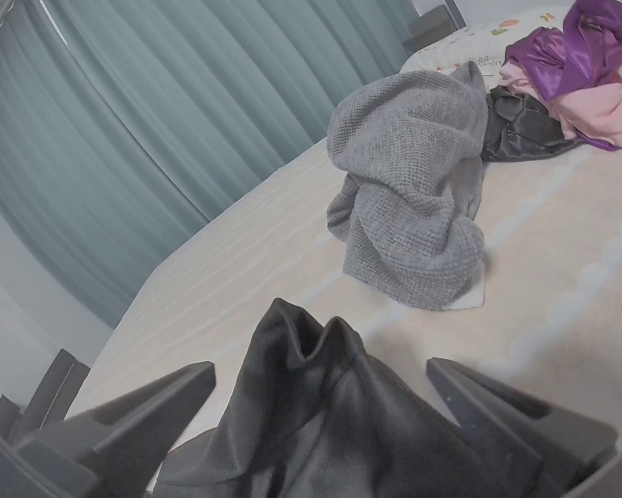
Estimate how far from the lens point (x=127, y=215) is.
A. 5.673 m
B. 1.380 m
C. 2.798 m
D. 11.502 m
B. 1.380 m
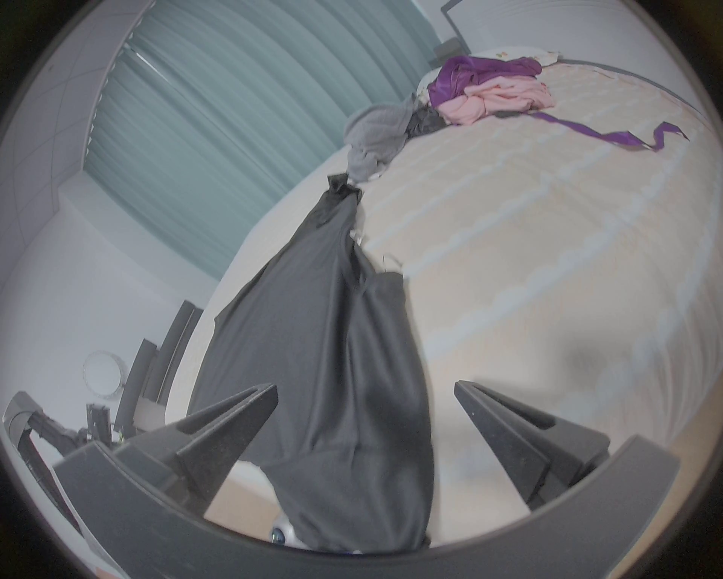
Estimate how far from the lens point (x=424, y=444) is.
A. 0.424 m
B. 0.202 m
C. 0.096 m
C. 0.096 m
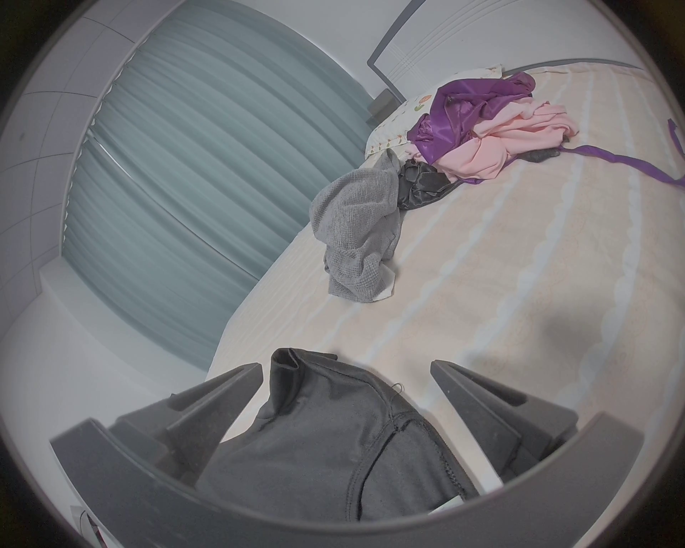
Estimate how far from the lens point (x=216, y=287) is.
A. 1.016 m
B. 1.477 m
B. 1.477 m
